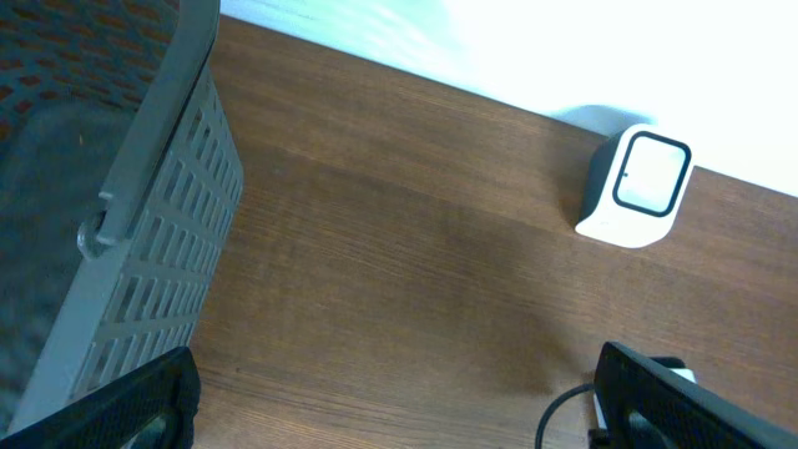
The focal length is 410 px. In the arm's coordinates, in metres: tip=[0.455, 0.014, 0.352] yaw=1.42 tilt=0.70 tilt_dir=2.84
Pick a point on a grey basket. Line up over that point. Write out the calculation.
Grey basket: at (122, 173)
Where the gripper would land: (356, 332)
Offset right in the image ~ -0.111 m
Offset up in the image ~ 0.071 m
Image right, in the arm's axes = (cos(yaw), sin(yaw)) = (cos(1.42), sin(1.42)) = (0.150, 0.989)
Image up, in the arm's axes = (-sin(yaw), cos(yaw)) = (-0.989, 0.150)
Move = offset right * image right + offset up * image up = -0.111 * (0.150, 0.989) + 0.071 * (-0.989, 0.150) = (-0.087, -0.099) m
Target = tip + move = (0.455, 0.014) + (-0.087, -0.099) = (0.368, -0.085) m
Length of the move = sqrt((-0.087)**2 + (-0.099)**2) = 0.132 m
Lined up already (within 0.02 m)? 0.132 >= 0.02, so no
